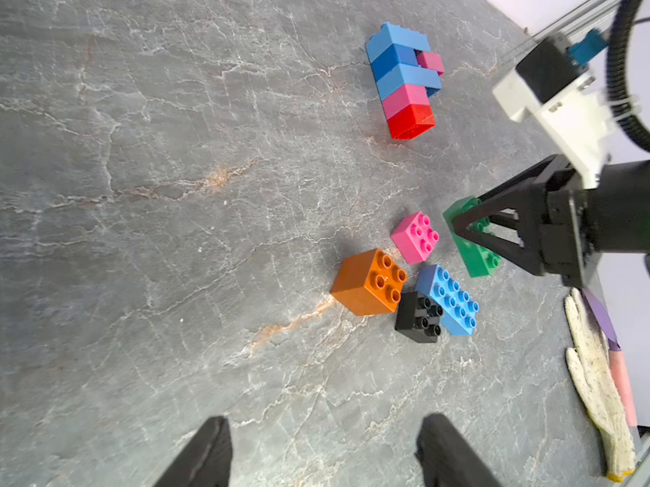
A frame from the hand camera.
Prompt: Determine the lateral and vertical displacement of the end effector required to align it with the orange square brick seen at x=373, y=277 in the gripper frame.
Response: 3.7 cm right, 4.6 cm down

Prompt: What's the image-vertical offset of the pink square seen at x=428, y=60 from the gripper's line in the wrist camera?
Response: 7.5 cm up

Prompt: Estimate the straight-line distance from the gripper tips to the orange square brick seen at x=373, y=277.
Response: 15.4 cm

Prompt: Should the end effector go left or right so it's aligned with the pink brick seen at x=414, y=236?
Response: right

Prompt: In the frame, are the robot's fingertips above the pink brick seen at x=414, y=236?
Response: no

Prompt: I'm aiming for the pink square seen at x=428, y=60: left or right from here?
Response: right

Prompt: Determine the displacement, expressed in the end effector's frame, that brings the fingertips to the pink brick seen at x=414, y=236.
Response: 8.3 cm right, 5.1 cm down, 21.1 cm forward

